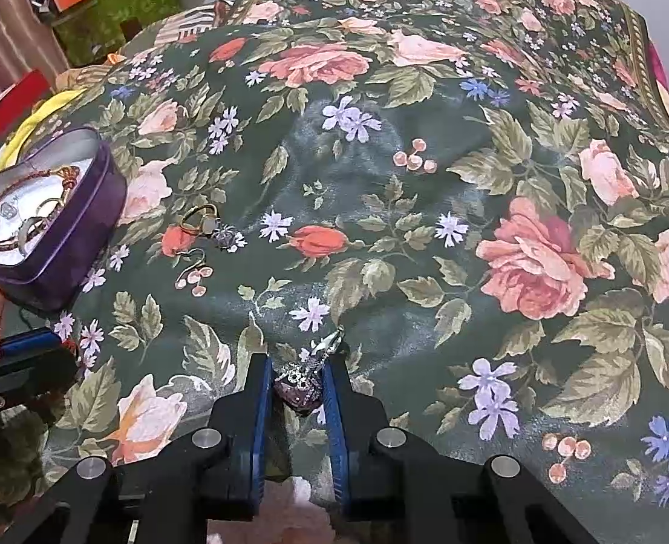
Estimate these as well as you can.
Q1. Identify the one closer to the camera: the hook earring located at x=198, y=268 or pixel x=222, y=163.
A1. The hook earring located at x=198, y=268.

Q2. the tin located at x=73, y=244 further than 30 centimetres from cam
Yes or no?
A2. No.

Q3. depth from camera for pixel x=72, y=100
No need to be exact. Don't use digits.
A3. Twenty-seven centimetres.

Q4. which is deeper pixel x=383, y=89 or pixel x=365, y=424
A4. Pixel x=383, y=89.

Q5. In this picture, how far from the camera is pixel x=49, y=334? No need to be exact. Don't use digits.
A5. Twelve centimetres.

Q6. Measure the tin located at x=73, y=244 to the hook earring located at x=198, y=268, straight line. No need to be exact. Don't use digits.
A6. Six centimetres.

